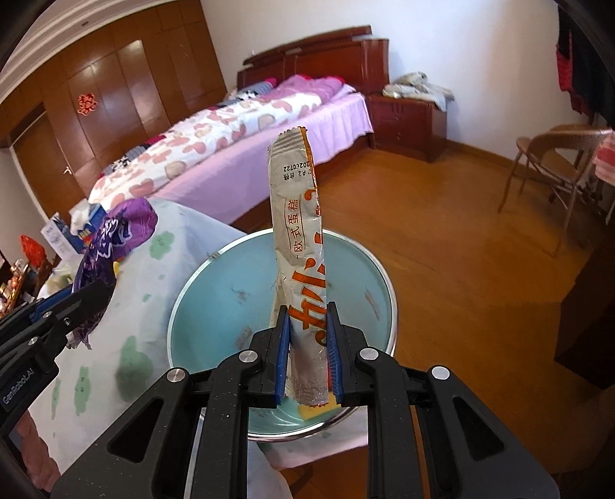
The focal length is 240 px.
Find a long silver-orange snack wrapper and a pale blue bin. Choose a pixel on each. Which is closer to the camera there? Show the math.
Long silver-orange snack wrapper: pixel (295, 208), depth ~ 11.1 cm
Pale blue bin: pixel (225, 302), depth ~ 28.7 cm
Depths: 11.1 < 28.7
Answer: long silver-orange snack wrapper
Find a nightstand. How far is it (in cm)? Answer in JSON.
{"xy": [408, 127], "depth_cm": 139.9}
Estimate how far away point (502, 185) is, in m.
1.156
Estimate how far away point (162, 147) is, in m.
1.149
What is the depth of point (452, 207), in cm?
111.5
